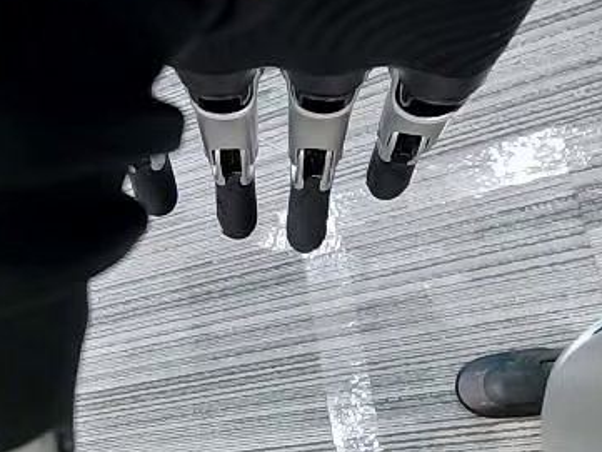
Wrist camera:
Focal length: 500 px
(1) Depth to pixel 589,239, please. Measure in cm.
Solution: 51.6 cm.
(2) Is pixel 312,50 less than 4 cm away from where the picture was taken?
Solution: Nope.
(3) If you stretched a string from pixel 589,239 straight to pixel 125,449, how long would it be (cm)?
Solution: 59.3 cm.
